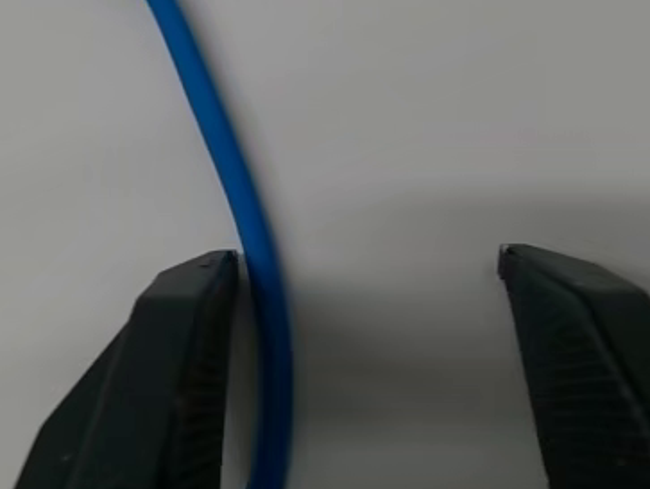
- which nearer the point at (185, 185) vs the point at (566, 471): The point at (566, 471).
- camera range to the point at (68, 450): 2.6 inches.
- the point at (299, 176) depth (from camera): 4.2 inches.
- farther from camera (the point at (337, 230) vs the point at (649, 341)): The point at (337, 230).
